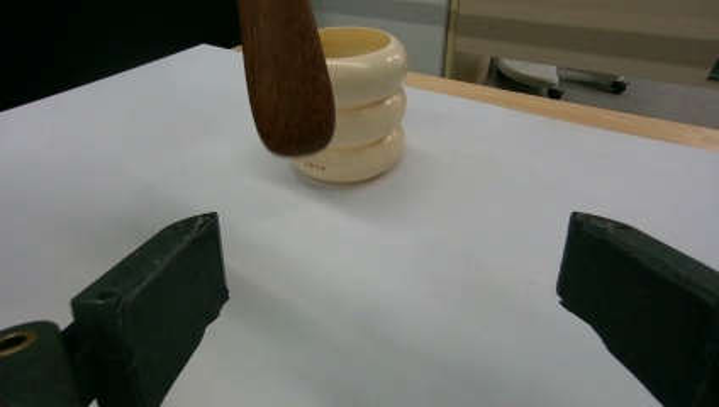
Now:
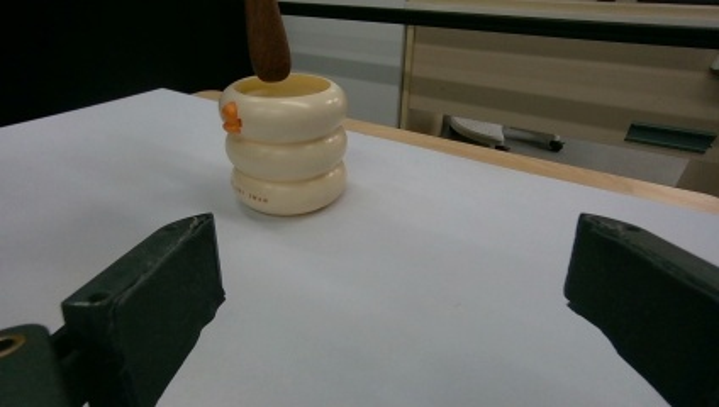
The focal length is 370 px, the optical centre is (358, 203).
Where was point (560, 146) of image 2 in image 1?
[623, 88]
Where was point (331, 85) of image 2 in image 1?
[390, 40]
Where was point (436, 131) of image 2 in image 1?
[482, 76]
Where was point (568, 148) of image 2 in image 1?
[633, 89]
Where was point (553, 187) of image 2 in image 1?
[636, 146]
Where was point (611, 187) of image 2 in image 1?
[706, 143]
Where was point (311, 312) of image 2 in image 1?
[377, 290]
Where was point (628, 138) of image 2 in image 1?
[711, 76]
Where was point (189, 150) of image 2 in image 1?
[236, 112]
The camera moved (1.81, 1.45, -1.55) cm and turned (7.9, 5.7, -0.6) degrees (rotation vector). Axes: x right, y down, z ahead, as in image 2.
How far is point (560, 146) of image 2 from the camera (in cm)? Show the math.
In image 1: (623, 88)
Lens distortion: small
With the camera's turn undone = (623, 88) rotated by (-7.9, -5.7, 0.6) degrees = (565, 150)
Disparity in x = 565 - 560 = 5 px, too small to triangulate
Depth ≈ 193.5 cm
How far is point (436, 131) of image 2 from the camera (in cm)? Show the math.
In image 1: (482, 76)
Lens distortion: small
With the camera's turn undone = (482, 76) rotated by (-7.9, -5.7, 0.6) degrees = (440, 134)
Disparity in x = 440 - 436 = 4 px, too small to triangulate
Depth ≈ 201.5 cm
